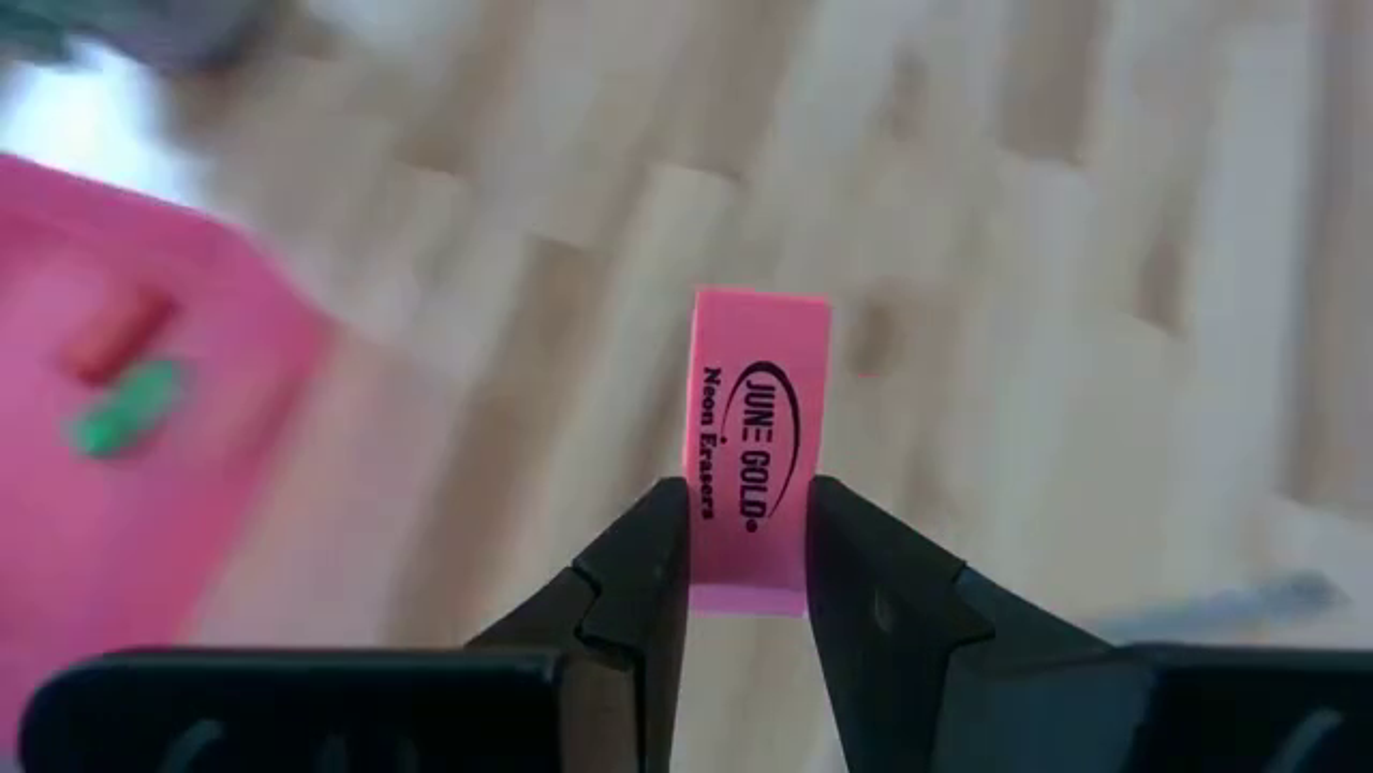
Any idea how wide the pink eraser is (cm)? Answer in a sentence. It's about 2.0 cm across.
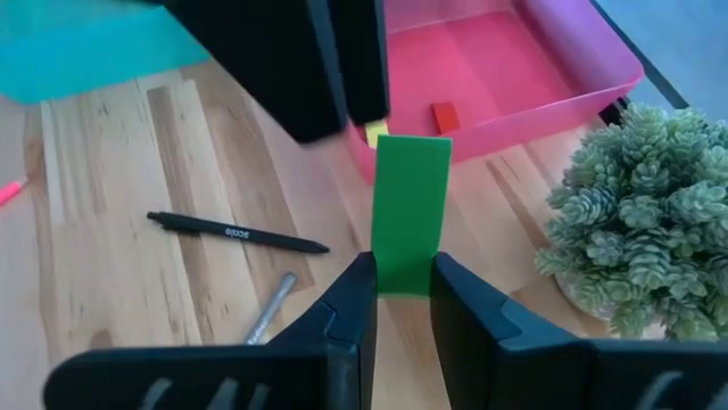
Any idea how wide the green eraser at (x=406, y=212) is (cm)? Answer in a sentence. It's about 1.9 cm across.
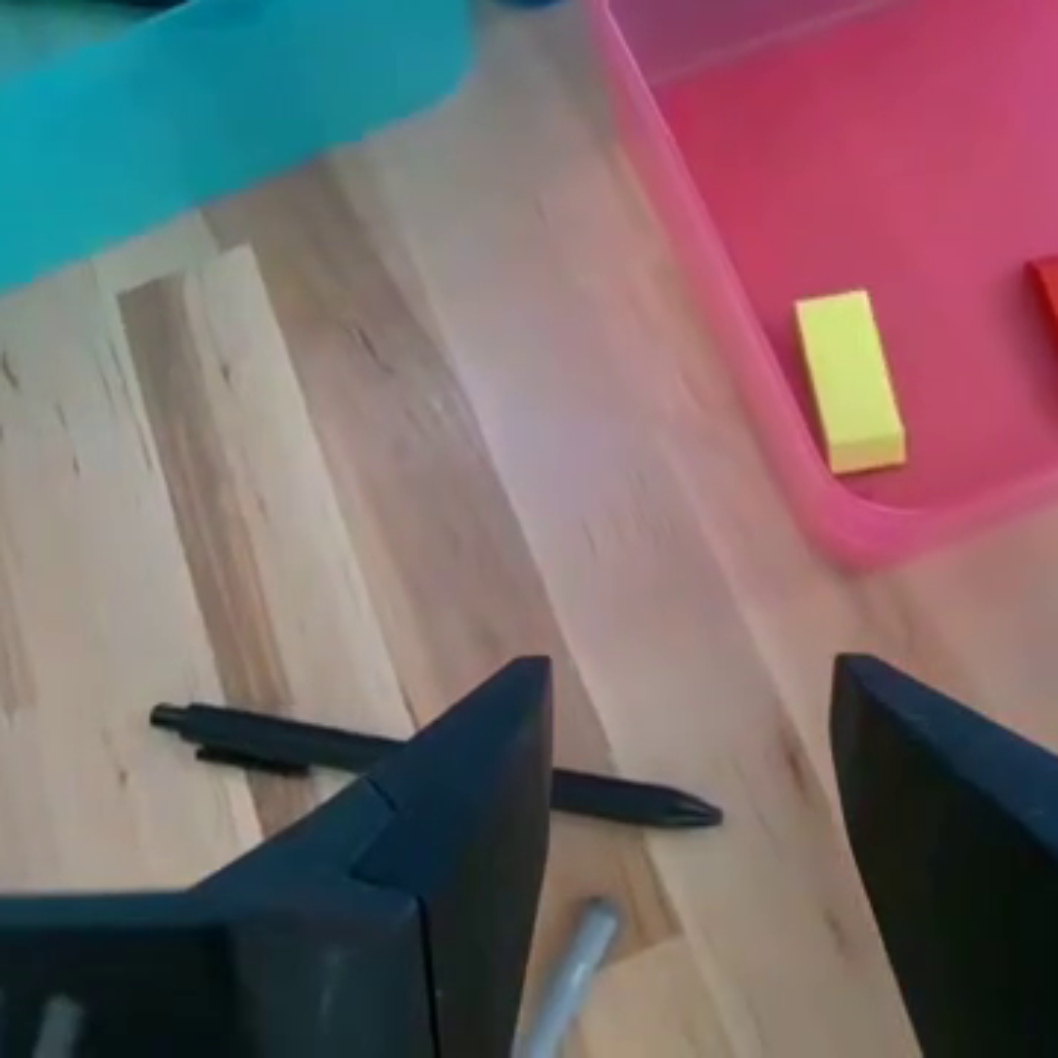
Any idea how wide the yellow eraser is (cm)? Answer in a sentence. It's about 2.1 cm across.
